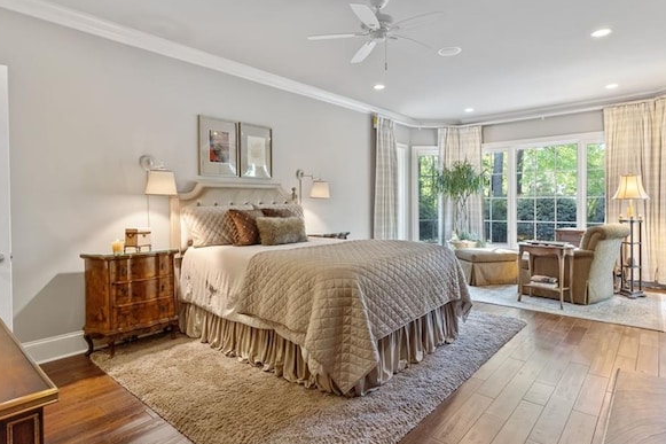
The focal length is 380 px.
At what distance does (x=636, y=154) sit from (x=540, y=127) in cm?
144

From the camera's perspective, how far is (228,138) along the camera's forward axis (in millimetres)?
4218

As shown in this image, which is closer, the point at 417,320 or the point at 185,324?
the point at 417,320

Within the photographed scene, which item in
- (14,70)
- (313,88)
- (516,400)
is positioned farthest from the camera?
(313,88)

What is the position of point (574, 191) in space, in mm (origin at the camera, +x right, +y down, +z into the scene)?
(3901, -499, 6143)

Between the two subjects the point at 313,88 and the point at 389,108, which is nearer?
the point at 313,88

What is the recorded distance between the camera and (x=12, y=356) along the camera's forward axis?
95cm

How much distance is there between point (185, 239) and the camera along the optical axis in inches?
147

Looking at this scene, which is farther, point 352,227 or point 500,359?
point 352,227

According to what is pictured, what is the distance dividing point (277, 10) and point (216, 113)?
4.76 ft

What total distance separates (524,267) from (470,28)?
3128mm

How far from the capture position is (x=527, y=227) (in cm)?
664

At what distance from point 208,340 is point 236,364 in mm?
589

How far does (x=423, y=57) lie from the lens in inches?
159

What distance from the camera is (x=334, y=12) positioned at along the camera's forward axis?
10.0ft

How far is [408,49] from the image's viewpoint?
3.82 metres

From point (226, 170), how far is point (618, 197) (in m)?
4.99

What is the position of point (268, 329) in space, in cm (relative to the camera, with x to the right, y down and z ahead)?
(-48, 80, 285)

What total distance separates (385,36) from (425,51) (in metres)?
0.98

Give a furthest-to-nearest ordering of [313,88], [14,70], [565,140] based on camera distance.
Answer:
[565,140], [313,88], [14,70]

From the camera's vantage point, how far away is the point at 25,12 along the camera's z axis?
2.86 metres

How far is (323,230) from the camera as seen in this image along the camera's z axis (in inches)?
214

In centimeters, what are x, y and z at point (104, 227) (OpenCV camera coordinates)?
(-199, 5, 332)
